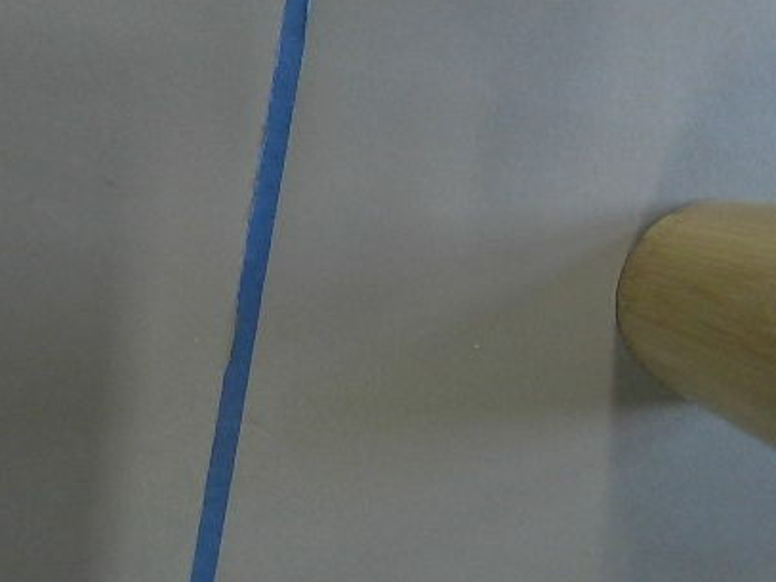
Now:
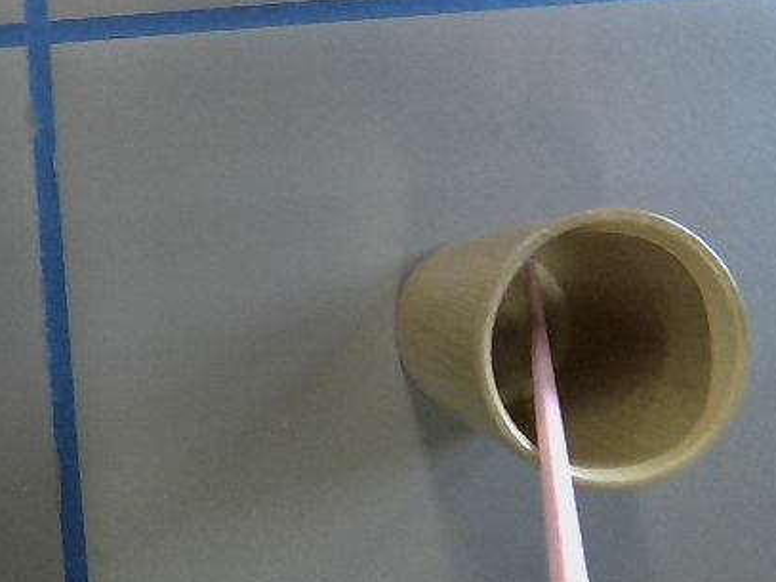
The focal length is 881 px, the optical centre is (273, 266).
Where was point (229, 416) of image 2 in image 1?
[422, 321]
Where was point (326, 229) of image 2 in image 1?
[579, 151]
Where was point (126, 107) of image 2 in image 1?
out of view
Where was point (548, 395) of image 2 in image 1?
out of view
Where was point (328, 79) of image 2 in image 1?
out of view
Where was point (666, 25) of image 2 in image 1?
out of view
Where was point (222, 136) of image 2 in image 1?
[495, 20]
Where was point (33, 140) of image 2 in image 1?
out of view
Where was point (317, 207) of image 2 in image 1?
[576, 124]
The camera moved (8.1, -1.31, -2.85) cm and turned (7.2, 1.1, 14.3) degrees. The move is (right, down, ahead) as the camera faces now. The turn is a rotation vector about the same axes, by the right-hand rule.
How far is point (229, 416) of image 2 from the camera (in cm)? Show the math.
Match in image 1: (422, 321)
Lens distortion: small
Without the rotation = (422, 321) rotated by (-7.2, -1.1, -14.3) degrees = (430, 395)
Disparity in x = 430 − 229 = 201 px
Pixels from centre = 430 − 273 = 157 px
Depth = (focal length × move right − pixels from centre × move ahead) ÷ disparity = (881 × 8.1 − 157 × (-2.85)) ÷ 201 = (7136.1 − (-447.45)) ÷ 201 = 7583.55 ÷ 201 = 37.7 cm
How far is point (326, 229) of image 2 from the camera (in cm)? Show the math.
Match in image 1: (579, 151)
Lens distortion: small
Without the rotation = (579, 151) rotated by (-7.2, -1.1, -14.3) degrees = (533, 193)
Disparity in x = 533 − 326 = 207 px
Pixels from centre = 533 − 273 = 260 px
Depth = (focal length × move right − pixels from centre × move ahead) ÷ disparity = (881 × 8.1 − 260 × (-2.85)) ÷ 207 = (7136.1 − (-741)) ÷ 207 = 7877.1 ÷ 207 = 38.1 cm
